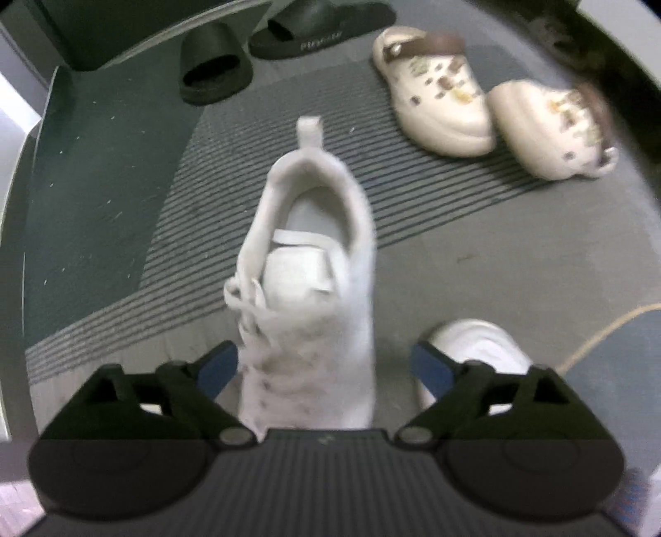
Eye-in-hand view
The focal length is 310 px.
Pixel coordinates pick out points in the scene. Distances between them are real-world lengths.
Distance (the spot at pixel (196, 91), the spot at pixel (123, 153))	15.0 centimetres
the spot at pixel (196, 91) minus the spot at pixel (186, 332) depth	9.0 centimetres
the spot at pixel (569, 144) depth (from camera)	23.2 centimetres
the spot at pixel (266, 167) z-depth	34.3 centimetres
depth at the spot at pixel (253, 60)	41.9 centimetres
measured depth of the spot at pixel (123, 153)	37.4 centimetres
